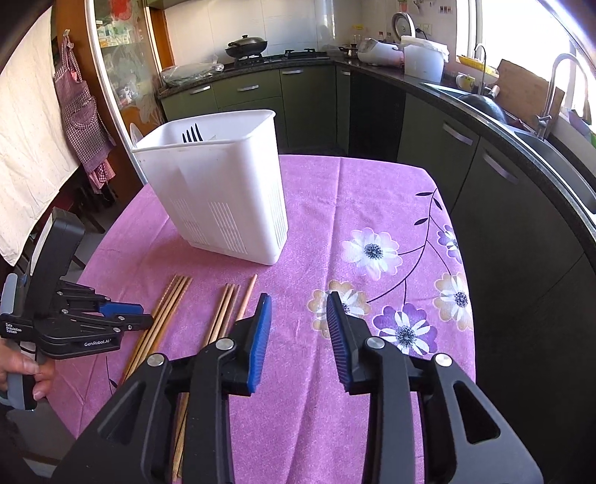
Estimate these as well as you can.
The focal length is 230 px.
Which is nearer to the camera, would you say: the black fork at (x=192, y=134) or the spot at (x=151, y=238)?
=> The black fork at (x=192, y=134)
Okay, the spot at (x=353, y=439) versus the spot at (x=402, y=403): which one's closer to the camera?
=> The spot at (x=402, y=403)
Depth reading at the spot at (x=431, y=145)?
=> Around 25.1 in
